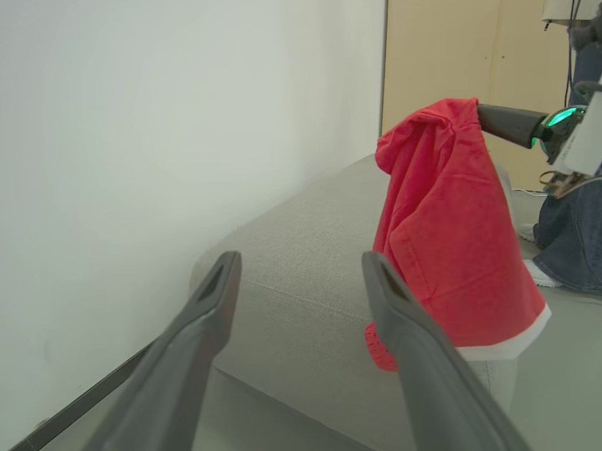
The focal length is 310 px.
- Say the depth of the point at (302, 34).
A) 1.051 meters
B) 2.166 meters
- A)
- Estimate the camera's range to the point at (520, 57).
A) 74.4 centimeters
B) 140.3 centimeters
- B)
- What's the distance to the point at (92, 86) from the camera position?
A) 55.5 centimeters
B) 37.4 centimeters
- A)
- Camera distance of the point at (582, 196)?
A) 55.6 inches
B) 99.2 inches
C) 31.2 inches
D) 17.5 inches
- C)
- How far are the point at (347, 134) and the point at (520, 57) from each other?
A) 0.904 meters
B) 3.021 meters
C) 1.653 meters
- A)
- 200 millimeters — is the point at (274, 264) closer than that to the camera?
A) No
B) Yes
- A)
